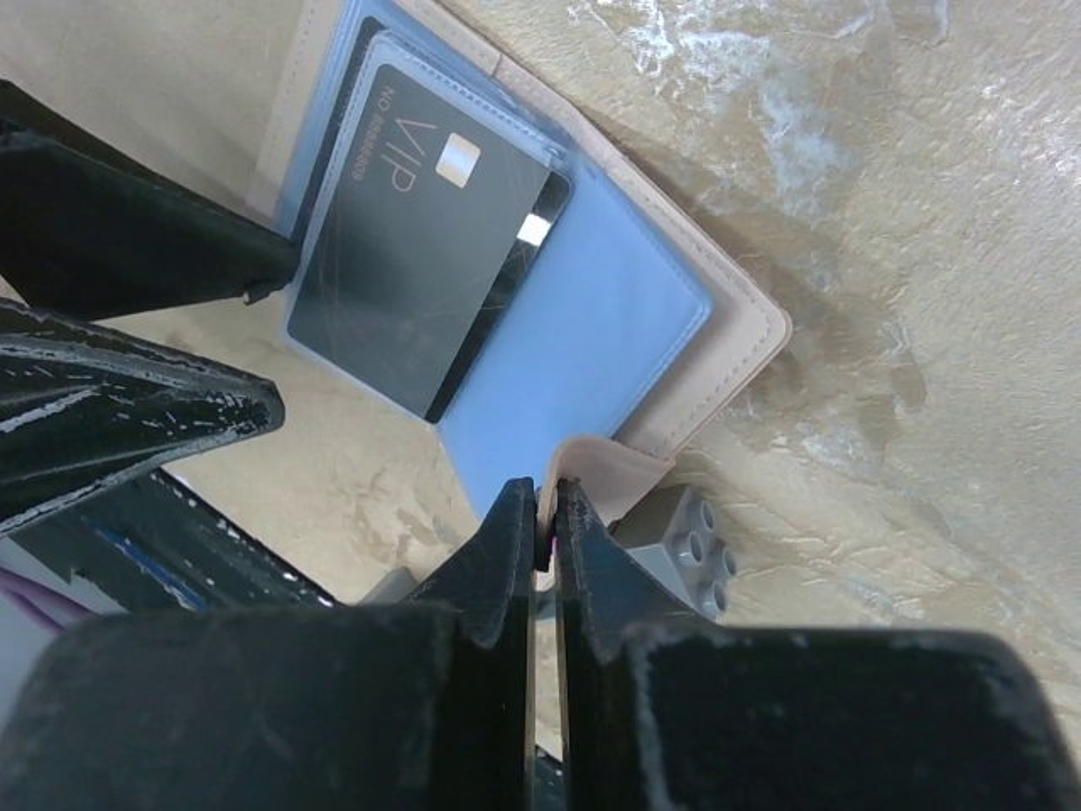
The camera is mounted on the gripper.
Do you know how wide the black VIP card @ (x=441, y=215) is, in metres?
0.056 metres
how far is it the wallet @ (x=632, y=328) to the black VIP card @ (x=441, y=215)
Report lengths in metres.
0.058 metres
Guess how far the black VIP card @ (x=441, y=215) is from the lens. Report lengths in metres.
0.168 metres
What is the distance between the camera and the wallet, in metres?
0.152 metres
